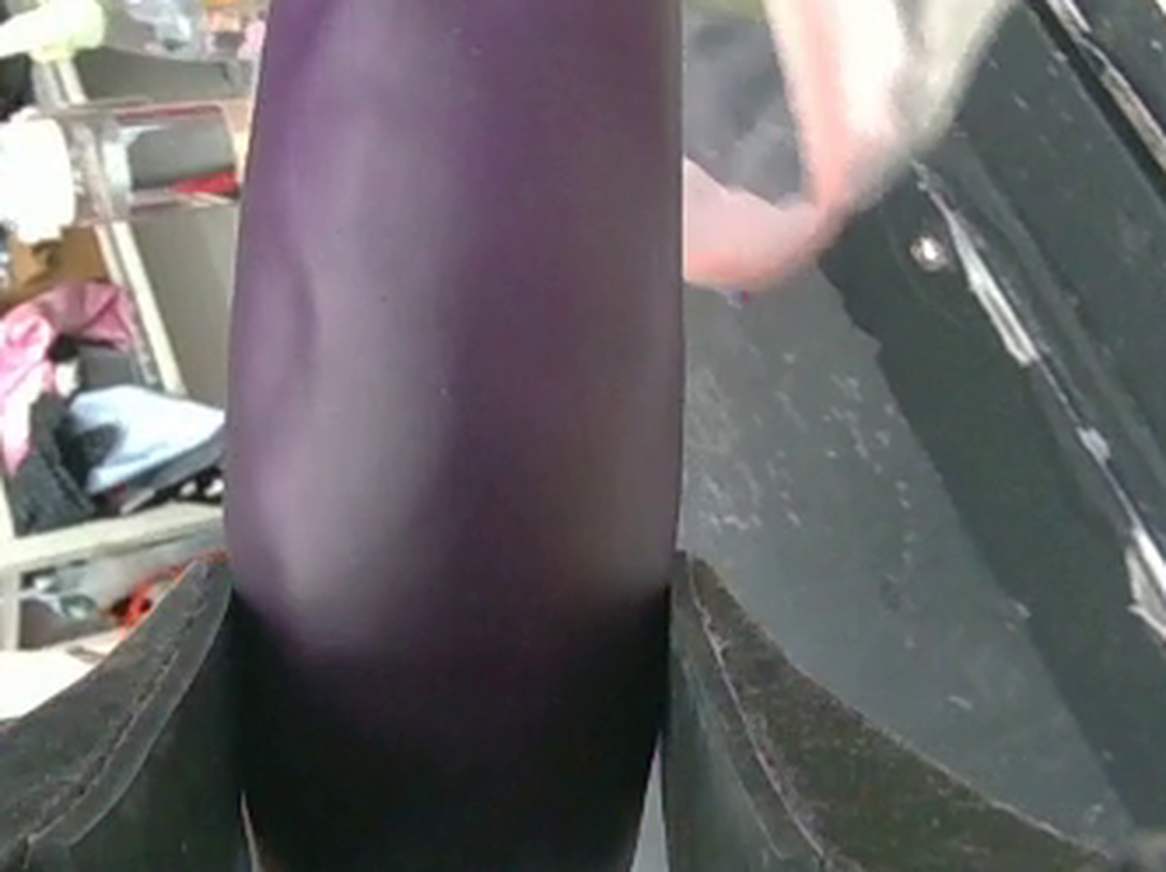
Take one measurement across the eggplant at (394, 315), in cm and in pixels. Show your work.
True size ~ 4.1 cm
Opposite edges: (236, 315), (681, 315)
Apparent size = 681 - 236 = 445 px
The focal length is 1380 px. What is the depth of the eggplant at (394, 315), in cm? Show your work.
Depth = focal length * true size / apparent size = 1380 * 4.1 / 445 = 12.7 cm
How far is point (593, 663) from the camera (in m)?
0.13
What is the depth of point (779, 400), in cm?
53.0
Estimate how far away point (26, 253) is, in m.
2.15
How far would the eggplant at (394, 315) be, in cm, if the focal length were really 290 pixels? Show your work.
Depth = focal length * true size / apparent size = 290 * 4.1 / 445 = 2.7 cm
